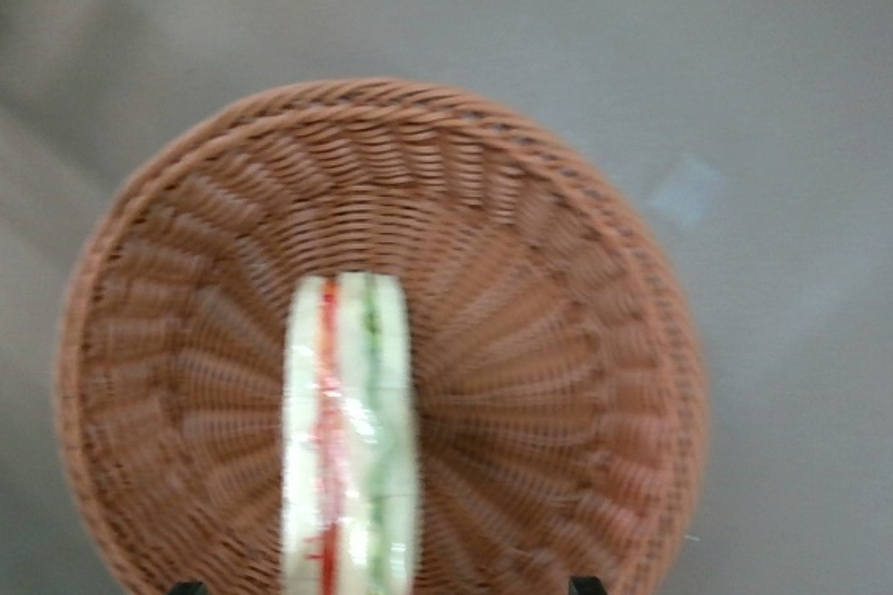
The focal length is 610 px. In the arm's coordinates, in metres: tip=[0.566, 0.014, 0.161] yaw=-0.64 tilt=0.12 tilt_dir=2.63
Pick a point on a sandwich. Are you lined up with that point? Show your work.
Sandwich: at (347, 443)
Where the gripper would land: (420, 462)
Offset right in the image ≈ -0.026 m
Offset up in the image ≈ 0.012 m
Image right, in the arm's axes = (cos(yaw), sin(yaw)) = (cos(-0.64), sin(-0.64)) = (0.802, -0.597)
Image up, in the arm's axes = (-sin(yaw), cos(yaw)) = (0.597, 0.802)
Move = offset right · image right + offset up · image up = -0.026 · (0.802, -0.597) + 0.012 · (0.597, 0.802) = (-0.014, 0.025) m
Goal = tip + move = (0.566, 0.014) + (-0.014, 0.025) = (0.552, 0.039) m
Length of the move = √((-0.014)² + 0.025²) = 0.029 m
Lined up (within 0.02 m)? 0.029 ≥ 0.02, so no
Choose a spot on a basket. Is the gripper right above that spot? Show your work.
Basket: at (550, 452)
Where the gripper would land: (420, 462)
Offset right in the image ≈ 0.056 m
Offset up in the image ≈ -0.016 m
Image right, in the arm's axes = (cos(yaw), sin(yaw)) = (cos(-0.64), sin(-0.64)) = (0.802, -0.597)
Image up, in the arm's axes = (-sin(yaw), cos(yaw)) = (0.597, 0.802)
Move = offset right · image right + offset up · image up = 0.056 · (0.802, -0.597) + (-0.016) · (0.597, 0.802) = (0.035, -0.046) m
Goal = tip + move = (0.566, 0.014) + (0.035, -0.046) = (0.601, -0.032) m
Length of the move = √(0.035² + (-0.046)²) = 0.058 m
Lined up (within 0.02 m)? 0.058 ≥ 0.02, so no
